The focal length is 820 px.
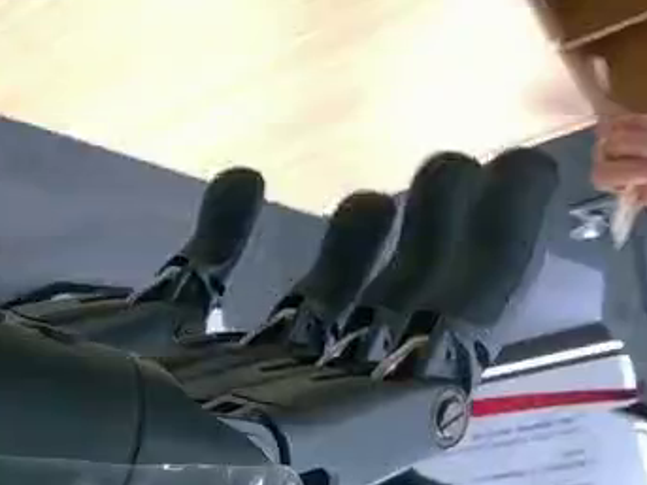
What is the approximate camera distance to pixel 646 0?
22.1 centimetres

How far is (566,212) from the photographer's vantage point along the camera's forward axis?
12.251 ft

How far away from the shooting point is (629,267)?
11.101ft

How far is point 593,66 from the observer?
251 mm

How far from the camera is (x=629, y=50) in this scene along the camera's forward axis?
24.9cm
